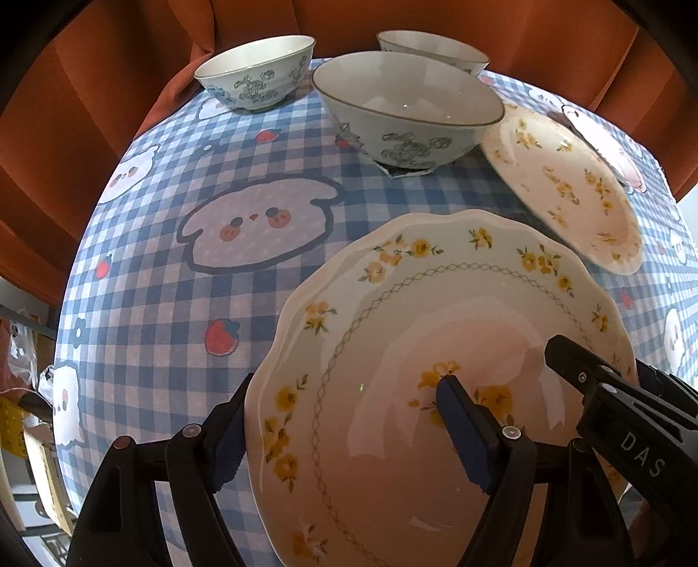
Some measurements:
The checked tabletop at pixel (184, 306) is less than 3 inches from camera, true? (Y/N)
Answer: N
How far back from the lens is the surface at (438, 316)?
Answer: 5.2 inches
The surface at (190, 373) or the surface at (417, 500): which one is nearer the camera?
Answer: The surface at (417, 500)
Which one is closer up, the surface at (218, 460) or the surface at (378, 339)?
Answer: The surface at (218, 460)
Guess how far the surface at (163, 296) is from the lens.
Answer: 5.9 inches
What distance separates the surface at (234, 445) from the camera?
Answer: 2.9 inches
